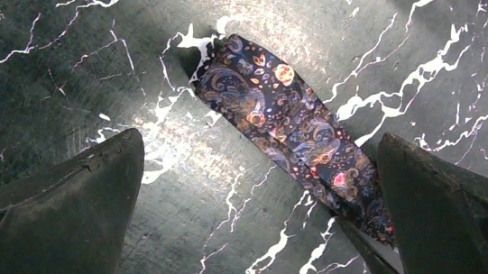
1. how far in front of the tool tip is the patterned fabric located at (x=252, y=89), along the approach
Around 2.1 in to go.
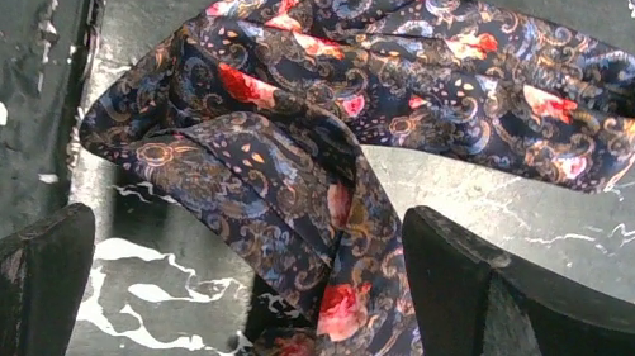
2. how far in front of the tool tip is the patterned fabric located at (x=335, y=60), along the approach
Around 2.5 in to go.
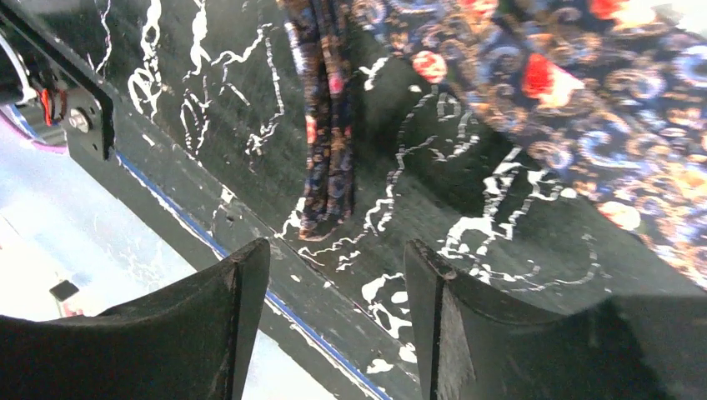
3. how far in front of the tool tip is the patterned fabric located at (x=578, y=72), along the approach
Around 0.9 in to go.
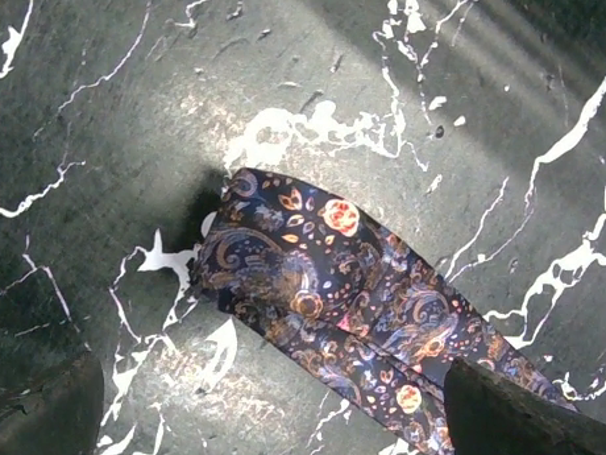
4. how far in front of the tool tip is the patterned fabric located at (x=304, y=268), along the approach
Around 1.4 in to go.
